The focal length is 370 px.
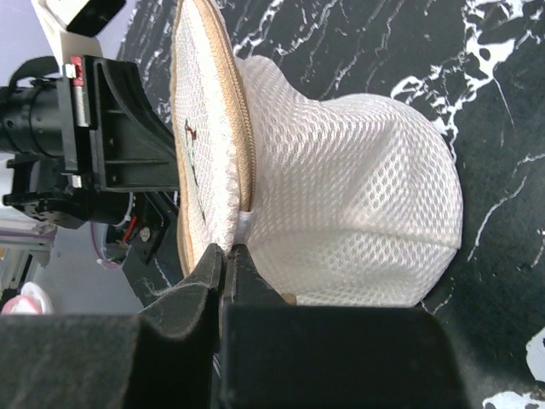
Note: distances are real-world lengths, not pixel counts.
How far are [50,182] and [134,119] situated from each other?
196 mm

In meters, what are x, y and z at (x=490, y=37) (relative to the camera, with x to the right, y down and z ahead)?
(0.132, -0.101, 0.232)

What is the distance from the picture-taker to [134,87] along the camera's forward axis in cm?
29.2

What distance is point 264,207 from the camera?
0.489 ft

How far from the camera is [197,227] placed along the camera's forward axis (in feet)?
0.530

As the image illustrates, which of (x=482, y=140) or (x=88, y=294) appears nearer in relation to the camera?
(x=482, y=140)

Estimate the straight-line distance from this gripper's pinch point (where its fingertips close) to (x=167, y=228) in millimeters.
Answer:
318

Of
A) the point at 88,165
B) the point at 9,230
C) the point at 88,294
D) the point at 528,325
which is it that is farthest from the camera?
the point at 9,230

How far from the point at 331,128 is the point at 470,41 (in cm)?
14.9

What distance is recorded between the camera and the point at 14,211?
40.1 cm

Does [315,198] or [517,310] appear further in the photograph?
[517,310]

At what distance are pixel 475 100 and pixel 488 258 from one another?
9.5cm

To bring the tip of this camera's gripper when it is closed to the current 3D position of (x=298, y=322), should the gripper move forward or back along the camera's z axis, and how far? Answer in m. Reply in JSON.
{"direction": "back", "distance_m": 0.114}

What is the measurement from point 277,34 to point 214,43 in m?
0.267

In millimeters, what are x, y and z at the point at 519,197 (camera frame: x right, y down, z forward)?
(133, -4, 208)

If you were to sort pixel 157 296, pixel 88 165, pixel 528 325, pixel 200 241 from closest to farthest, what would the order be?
pixel 200 241 < pixel 528 325 < pixel 88 165 < pixel 157 296

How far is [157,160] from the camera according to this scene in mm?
286

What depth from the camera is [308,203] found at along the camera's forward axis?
0.159 meters

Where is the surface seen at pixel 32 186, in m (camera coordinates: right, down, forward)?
(-0.269, -0.021, 0.394)

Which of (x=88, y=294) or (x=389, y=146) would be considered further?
(x=88, y=294)

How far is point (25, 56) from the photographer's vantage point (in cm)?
58.6

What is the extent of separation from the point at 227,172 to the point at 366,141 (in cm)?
7.2

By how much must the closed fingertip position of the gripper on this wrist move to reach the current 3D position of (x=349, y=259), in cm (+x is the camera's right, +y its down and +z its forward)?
(5.5, 0.8, 3.4)

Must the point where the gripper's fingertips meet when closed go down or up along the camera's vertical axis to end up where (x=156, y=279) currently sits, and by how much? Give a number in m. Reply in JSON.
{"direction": "down", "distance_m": 0.071}

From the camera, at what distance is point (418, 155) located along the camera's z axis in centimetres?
19.7

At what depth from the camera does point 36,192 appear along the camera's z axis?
0.392 m

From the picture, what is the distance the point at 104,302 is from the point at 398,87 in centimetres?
48.0
